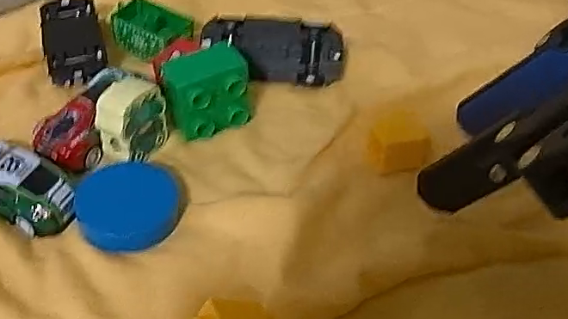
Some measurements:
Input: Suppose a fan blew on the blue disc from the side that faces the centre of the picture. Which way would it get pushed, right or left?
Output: Left
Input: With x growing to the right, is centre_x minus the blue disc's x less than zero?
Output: No
